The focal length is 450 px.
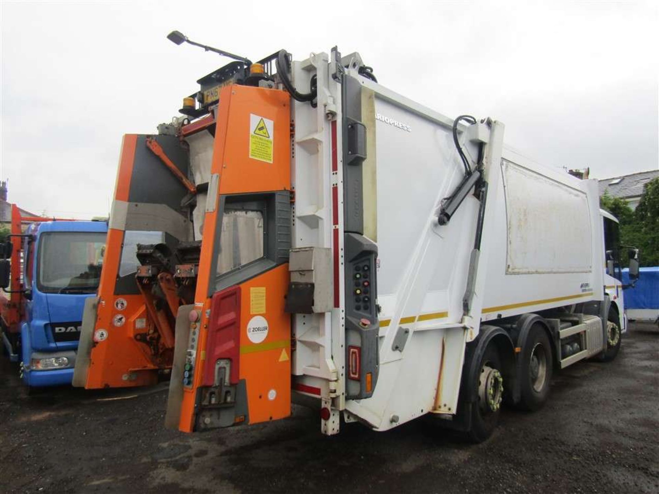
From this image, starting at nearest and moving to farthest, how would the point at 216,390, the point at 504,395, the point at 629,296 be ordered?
the point at 216,390 < the point at 504,395 < the point at 629,296

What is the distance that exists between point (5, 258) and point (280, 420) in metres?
5.27

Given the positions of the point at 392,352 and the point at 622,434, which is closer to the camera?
the point at 392,352

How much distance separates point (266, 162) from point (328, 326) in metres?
1.16

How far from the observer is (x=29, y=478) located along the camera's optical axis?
12.0ft

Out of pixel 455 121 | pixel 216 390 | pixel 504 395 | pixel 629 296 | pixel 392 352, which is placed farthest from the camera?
pixel 629 296

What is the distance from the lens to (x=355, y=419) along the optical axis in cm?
304

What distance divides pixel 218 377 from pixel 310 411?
2507mm

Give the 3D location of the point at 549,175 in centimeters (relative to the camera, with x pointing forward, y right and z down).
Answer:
(588, 287, -93)

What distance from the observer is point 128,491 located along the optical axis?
337 centimetres

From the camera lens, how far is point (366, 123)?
3.14 metres

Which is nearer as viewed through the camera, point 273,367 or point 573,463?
point 273,367

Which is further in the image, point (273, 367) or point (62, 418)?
point (62, 418)

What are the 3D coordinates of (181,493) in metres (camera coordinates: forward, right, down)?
(3.30, -1.09, 1.81)

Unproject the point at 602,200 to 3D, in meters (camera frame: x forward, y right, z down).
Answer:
(20.42, 12.36, -2.12)

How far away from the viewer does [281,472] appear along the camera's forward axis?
3.57m

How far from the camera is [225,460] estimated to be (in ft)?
12.6

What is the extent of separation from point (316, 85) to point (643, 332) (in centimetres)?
1221

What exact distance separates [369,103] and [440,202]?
1.13 meters

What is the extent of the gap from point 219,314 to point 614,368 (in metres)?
7.20

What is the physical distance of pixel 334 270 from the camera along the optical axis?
2.95 m

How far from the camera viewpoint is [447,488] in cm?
334

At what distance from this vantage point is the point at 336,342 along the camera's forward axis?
293cm
